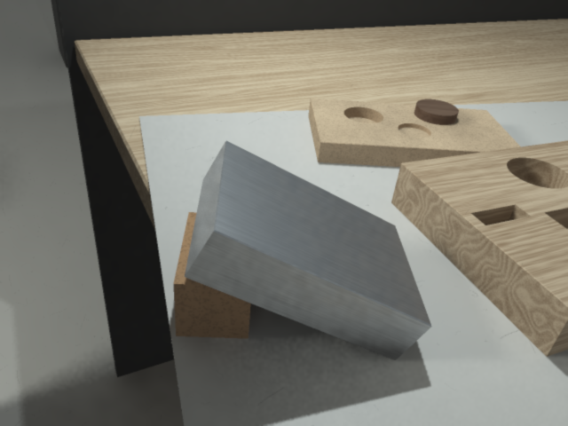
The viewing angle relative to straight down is 56°.
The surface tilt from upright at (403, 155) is 0°.
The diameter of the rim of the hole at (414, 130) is 1.1 in.
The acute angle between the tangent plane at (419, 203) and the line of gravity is 0°.
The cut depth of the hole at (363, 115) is 0.4 in.
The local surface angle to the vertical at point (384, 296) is 64°.
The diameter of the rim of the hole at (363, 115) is 1.4 in.
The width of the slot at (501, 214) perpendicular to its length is 0.5 in.
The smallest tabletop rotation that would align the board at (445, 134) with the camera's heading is 84°.
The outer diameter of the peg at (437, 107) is 1.5 in.
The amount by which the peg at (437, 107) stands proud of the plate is 0.3 in.
